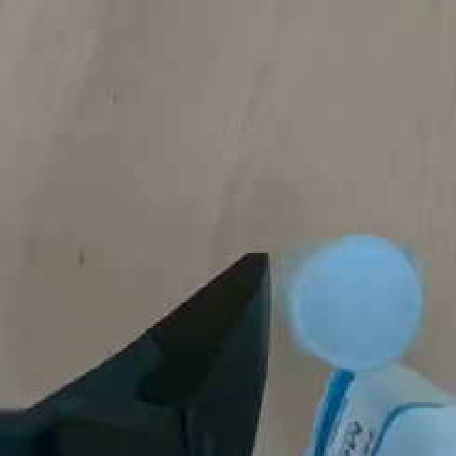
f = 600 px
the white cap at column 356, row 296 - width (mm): 26
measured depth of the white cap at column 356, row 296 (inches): 4.5
